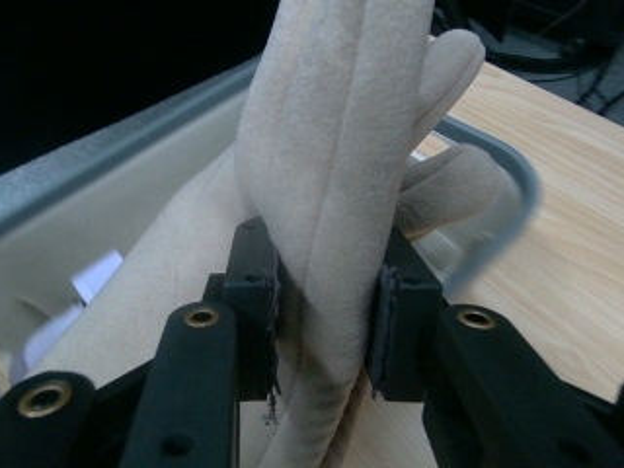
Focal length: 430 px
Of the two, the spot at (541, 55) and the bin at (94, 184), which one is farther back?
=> Of the two, the spot at (541, 55) and the bin at (94, 184), the farther is the spot at (541, 55).
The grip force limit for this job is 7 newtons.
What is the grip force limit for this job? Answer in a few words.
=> 7 newtons
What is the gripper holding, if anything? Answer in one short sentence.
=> The gripper is holding a beige fabric glove between its black jaws.
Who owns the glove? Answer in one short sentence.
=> I can't tell from the photo who owns the glove.
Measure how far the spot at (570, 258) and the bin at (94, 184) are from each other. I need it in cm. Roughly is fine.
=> The segment joining the spot at (570, 258) and the bin at (94, 184) has a length of 30 cm.
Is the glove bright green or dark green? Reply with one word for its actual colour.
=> Beige
